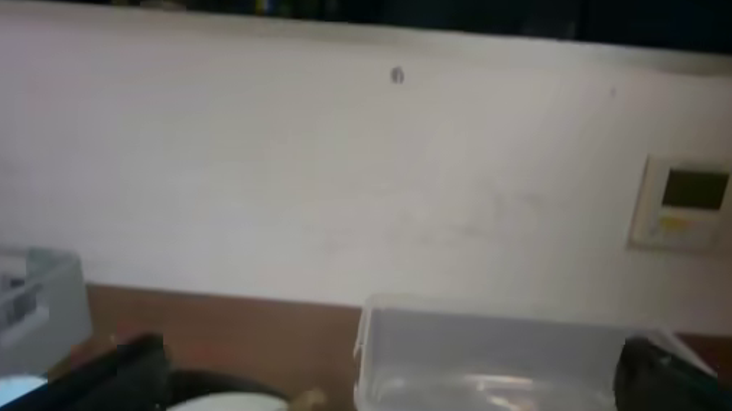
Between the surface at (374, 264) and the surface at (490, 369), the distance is 7.8 inches.
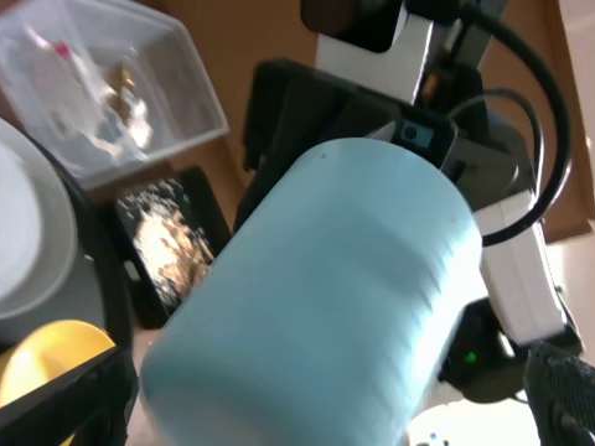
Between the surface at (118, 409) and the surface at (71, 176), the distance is 16.3 inches.
